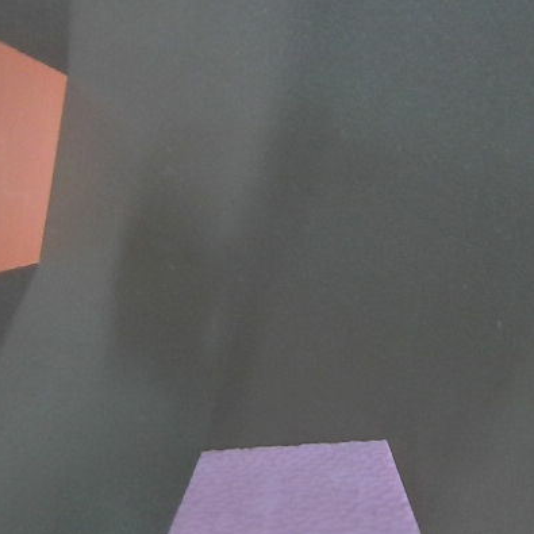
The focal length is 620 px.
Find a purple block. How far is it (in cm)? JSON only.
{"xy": [307, 508], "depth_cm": 14.0}
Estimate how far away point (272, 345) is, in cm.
19.2
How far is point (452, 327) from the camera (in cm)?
19.0
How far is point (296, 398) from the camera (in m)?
0.193
